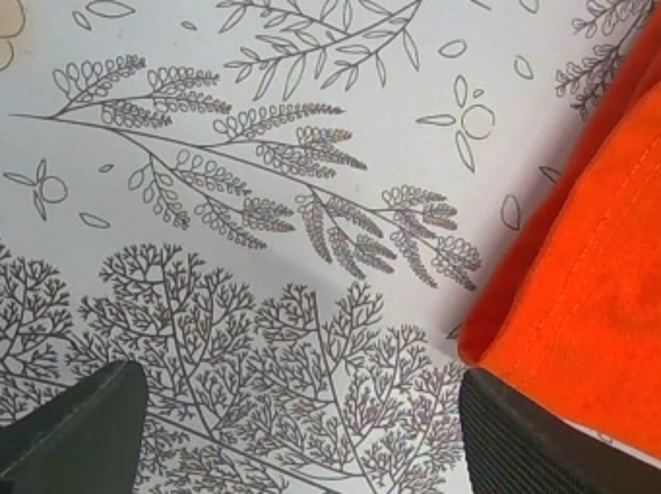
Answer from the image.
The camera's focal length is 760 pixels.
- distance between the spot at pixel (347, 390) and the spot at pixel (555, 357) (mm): 52
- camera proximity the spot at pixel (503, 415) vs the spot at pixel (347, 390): spot at pixel (503, 415)
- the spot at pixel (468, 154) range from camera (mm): 182
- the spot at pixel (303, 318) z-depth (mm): 182
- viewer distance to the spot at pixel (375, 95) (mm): 173
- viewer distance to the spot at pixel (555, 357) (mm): 188
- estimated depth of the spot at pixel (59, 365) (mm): 171
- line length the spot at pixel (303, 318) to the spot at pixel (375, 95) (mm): 54
